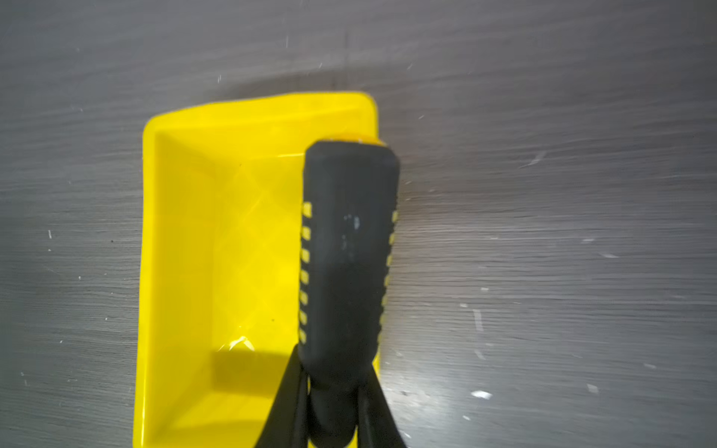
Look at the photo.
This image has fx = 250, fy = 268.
the point at (632,184) camera range ... 7.7 inches
the point at (50,295) compared to the point at (221,221), nearer ... The point at (221,221)
depth at the point at (438,434) ... 8.4 inches
the point at (98,133) distance to camera ... 11.9 inches
the point at (84,261) camera depth ... 11.7 inches
the point at (452,92) camera range ... 8.8 inches
real distance the point at (50,295) to the point at (632,184) ... 23.7 inches
